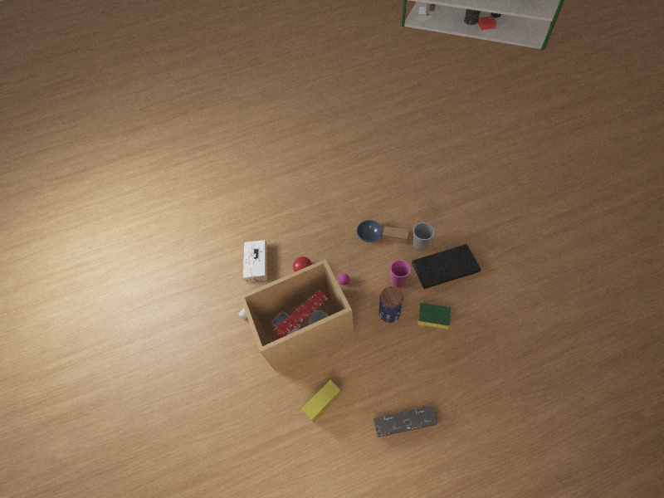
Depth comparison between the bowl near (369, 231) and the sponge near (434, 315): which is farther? the bowl
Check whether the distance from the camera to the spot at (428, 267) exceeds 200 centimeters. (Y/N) N
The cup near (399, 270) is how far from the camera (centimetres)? 146 centimeters
